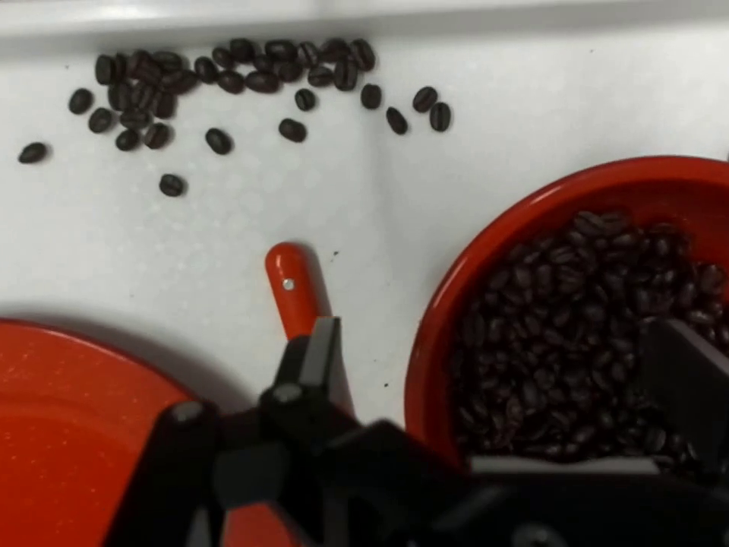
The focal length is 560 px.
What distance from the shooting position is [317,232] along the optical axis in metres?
0.236

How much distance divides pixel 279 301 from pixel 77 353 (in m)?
0.082

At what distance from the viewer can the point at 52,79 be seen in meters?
0.232

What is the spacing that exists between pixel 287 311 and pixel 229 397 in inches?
2.06

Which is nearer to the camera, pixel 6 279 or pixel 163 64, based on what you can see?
pixel 163 64

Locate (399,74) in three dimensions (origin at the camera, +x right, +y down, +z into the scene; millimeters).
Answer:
(14, -80, 222)

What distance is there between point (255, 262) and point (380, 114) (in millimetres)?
81

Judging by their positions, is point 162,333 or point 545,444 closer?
point 545,444

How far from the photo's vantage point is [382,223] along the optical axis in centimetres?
23.3

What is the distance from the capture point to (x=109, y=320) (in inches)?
9.73

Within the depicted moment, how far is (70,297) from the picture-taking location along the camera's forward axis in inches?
9.70

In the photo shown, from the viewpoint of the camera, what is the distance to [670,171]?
169mm

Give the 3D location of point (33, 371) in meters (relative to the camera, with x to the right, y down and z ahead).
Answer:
(-0.135, 0.040, 0.233)

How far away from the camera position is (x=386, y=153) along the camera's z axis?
0.749ft

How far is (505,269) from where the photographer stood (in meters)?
0.204

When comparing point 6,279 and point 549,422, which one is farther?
point 6,279

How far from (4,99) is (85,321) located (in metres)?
0.097

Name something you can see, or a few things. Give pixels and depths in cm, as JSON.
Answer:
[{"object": "red handle", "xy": [295, 298], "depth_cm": 22.8}]
